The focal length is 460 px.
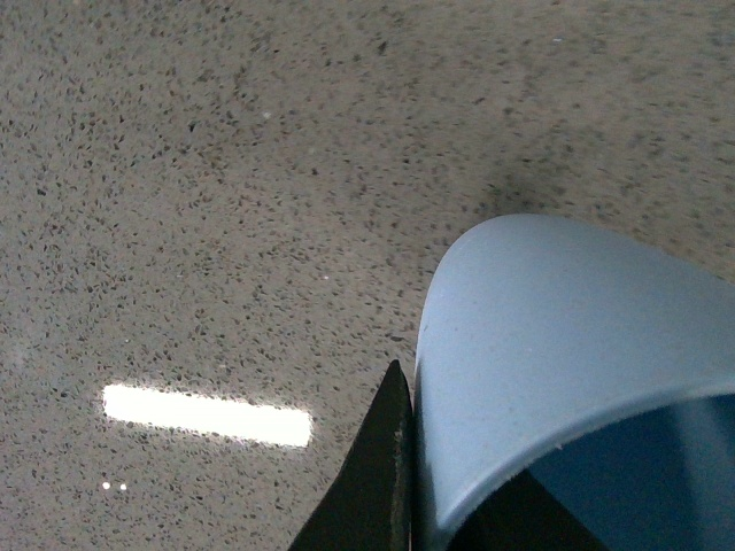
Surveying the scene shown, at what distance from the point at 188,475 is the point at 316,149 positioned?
16.0 centimetres

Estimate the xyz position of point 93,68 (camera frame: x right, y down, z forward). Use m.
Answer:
(-0.112, -0.088, 0.186)

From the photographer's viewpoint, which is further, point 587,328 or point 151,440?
point 151,440

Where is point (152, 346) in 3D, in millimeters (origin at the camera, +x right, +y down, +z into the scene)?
(-96, 28, 203)

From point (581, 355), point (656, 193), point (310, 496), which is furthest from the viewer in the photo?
point (310, 496)

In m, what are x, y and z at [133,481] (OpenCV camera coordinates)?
(-0.112, 0.095, 0.217)

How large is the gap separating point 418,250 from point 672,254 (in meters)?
0.10

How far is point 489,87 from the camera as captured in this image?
6.76 inches

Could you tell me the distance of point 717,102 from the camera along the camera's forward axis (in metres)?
0.16

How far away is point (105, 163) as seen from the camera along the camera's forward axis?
19.2cm

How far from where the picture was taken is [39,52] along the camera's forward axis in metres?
0.19

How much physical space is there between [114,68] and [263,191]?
0.08 metres

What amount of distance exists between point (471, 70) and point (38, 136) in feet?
0.59

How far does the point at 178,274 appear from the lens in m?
0.20

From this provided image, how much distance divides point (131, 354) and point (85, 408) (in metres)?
0.04

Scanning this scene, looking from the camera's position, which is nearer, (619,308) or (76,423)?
(619,308)

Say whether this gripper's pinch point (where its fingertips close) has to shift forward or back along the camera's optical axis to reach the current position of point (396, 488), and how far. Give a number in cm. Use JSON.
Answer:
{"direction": "back", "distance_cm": 3.8}

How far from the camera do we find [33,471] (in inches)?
8.80

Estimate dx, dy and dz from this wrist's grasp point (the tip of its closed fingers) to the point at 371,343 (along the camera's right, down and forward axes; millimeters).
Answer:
(-7, 4, 91)

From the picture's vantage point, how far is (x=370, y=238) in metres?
0.19

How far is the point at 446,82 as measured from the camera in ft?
0.57

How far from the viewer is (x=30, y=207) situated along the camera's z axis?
7.83 inches

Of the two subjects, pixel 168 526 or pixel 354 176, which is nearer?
pixel 354 176

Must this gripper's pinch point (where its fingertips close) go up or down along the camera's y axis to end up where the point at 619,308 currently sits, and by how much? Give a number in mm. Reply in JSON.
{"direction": "up", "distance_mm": 17}

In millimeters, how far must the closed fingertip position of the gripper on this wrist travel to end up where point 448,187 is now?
100

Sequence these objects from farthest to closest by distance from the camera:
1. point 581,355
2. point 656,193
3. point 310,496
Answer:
point 310,496
point 656,193
point 581,355

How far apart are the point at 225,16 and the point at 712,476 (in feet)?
0.70
